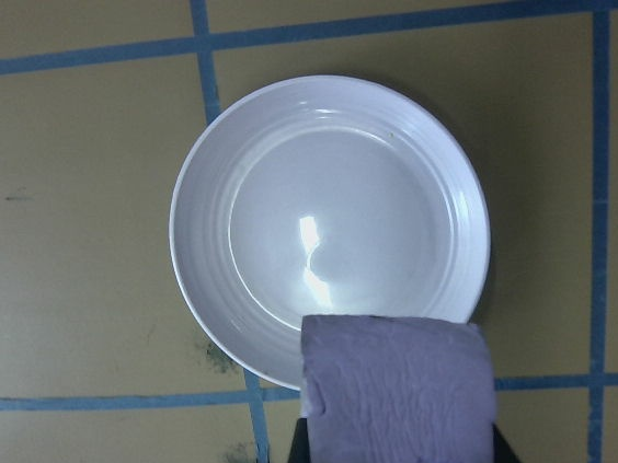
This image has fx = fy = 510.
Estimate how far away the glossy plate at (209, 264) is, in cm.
32.0
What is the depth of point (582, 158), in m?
0.316
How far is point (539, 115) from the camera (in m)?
0.312
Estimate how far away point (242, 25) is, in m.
0.313
